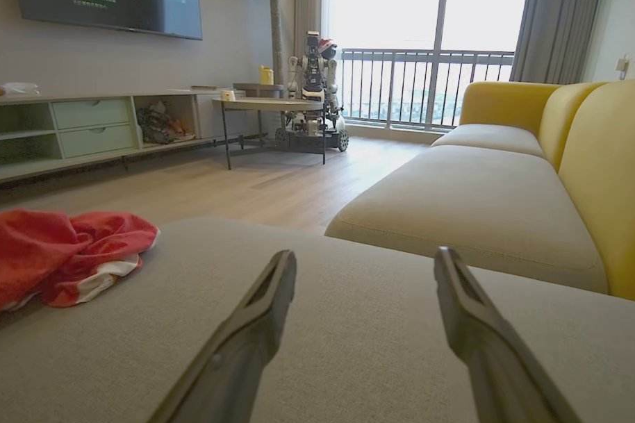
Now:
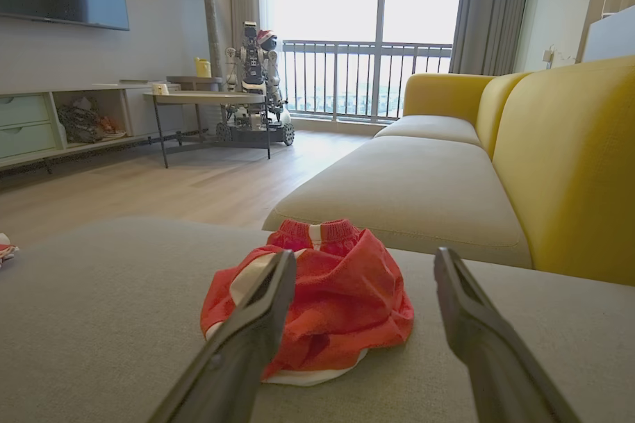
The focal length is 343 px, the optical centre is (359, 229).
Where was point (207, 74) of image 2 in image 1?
[269, 82]
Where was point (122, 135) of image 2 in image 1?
[191, 138]
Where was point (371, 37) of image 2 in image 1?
[429, 44]
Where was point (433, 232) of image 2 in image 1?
[501, 248]
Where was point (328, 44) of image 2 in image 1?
[386, 52]
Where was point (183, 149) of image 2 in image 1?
[245, 152]
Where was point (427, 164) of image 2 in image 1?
[490, 176]
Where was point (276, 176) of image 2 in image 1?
[331, 181]
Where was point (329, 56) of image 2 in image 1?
[386, 64]
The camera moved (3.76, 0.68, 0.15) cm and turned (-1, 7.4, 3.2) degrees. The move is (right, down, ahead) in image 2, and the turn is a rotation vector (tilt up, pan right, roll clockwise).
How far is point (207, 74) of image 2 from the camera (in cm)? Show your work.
Same point in image 1: (269, 82)
Lens distortion: small
Without the rotation = (269, 82) rotated by (1, -7.4, -3.2) degrees = (210, 75)
Disparity in x = 210 - 207 = 3 px, too small to triangulate
Depth ≈ 303.5 cm
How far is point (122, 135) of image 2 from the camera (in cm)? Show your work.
Same point in image 1: (191, 138)
Lens distortion: small
Without the rotation = (191, 138) rotated by (1, -7.4, -3.2) degrees = (125, 136)
Disparity in x = 125 - 122 = 3 px, too small to triangulate
Depth ≈ 236.3 cm
